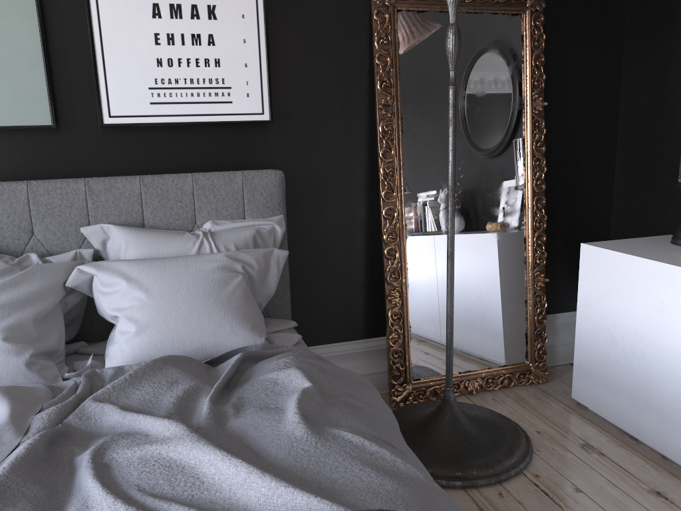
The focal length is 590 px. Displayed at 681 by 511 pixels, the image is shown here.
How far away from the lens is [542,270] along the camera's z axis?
3381mm

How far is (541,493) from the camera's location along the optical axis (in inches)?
94.7

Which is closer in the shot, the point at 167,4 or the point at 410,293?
the point at 167,4

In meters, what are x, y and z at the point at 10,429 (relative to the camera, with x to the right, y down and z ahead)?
(-0.85, 0.42, 1.53)

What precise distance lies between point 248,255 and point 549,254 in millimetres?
1978

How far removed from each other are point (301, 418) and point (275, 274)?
1078 mm

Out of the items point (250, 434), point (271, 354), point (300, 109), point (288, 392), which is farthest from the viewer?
point (300, 109)

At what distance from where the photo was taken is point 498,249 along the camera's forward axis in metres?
3.29

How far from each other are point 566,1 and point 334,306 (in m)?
2.12

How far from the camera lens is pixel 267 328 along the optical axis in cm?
265

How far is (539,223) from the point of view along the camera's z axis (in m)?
3.34

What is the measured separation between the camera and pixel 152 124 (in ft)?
8.91

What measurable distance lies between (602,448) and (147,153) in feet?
8.30

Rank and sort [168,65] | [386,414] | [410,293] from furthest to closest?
[410,293] → [168,65] → [386,414]

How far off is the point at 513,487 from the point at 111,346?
1.71 m

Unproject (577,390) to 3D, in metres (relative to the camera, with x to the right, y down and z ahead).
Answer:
(1.25, 0.65, 3.10)

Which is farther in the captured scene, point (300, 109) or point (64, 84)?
point (300, 109)

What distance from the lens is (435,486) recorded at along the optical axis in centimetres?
146

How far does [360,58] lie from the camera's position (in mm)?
2992

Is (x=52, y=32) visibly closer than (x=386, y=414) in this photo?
No

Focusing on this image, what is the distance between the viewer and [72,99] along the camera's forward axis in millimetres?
2648

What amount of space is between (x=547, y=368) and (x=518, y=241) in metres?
0.77

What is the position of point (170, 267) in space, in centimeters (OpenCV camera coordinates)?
(-67, 0, 231)
